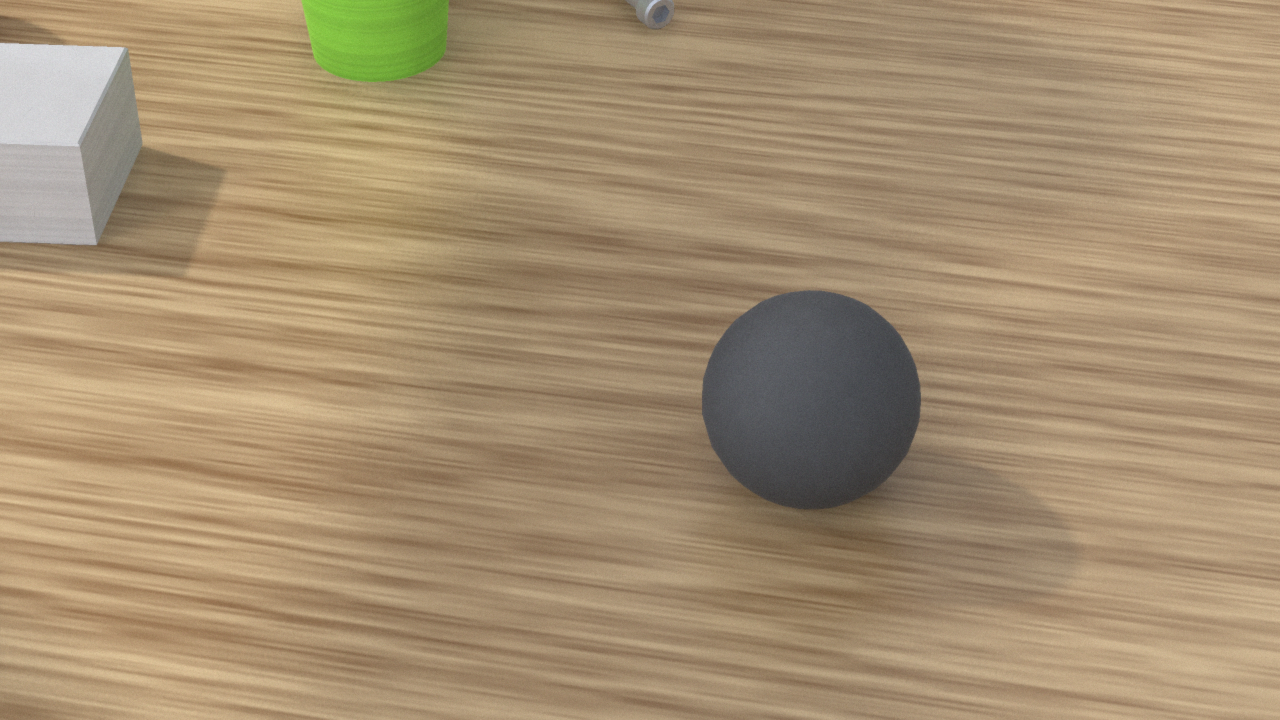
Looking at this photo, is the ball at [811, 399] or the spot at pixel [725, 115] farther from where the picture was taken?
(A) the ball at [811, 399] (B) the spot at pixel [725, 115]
B
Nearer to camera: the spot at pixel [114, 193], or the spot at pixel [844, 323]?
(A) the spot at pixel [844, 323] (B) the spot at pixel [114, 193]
A
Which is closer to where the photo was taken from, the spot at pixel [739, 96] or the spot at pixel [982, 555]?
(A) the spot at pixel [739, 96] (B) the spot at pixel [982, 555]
B
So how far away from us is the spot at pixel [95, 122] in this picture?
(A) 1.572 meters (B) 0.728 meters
B
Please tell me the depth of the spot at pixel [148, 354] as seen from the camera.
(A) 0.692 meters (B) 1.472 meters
A
